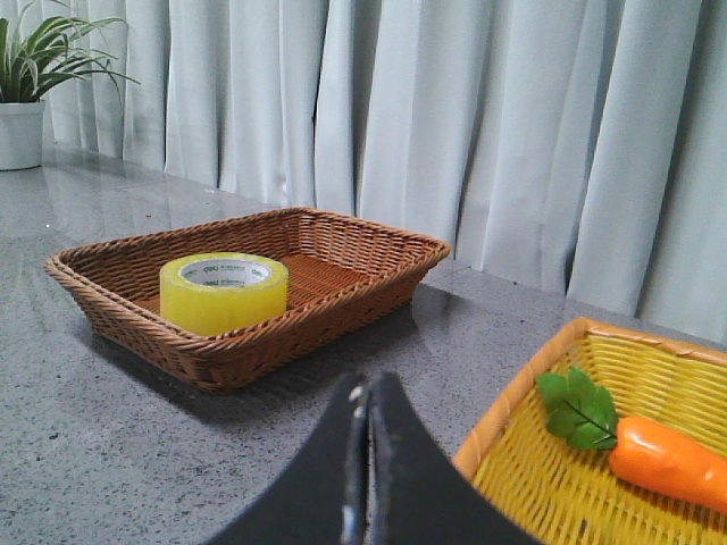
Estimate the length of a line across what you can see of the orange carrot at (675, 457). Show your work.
Actual size ≈ 3.6 cm
Edges: (664, 493), (683, 435)
Apparent size = √((683 - 664)² + (493 - 435)²) = 61 px
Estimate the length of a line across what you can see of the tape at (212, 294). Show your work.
Actual size ≈ 10.4 cm
Edges: (160, 294), (286, 294)
Apparent size = 286 - 160 = 126 px
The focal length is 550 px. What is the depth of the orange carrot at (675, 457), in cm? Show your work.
Distance from the camera = focal length × actual size / apparent size = 550 × 3.6 / 61 = 32.5 cm
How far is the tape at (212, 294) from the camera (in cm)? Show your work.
Distance from the camera = focal length × actual size / apparent size = 550 × 10.4 / 126 = 45.4 cm
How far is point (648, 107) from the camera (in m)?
0.57
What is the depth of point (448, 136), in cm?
73.6
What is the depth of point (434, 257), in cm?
56.1
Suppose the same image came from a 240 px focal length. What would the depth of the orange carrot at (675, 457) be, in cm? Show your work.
Distance from the camera = focal length × actual size / apparent size = 240 × 3.6 / 61 = 14.2 cm
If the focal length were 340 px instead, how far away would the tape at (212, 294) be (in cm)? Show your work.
Distance from the camera = focal length × actual size / apparent size = 340 × 10.4 / 126 = 28.1 cm
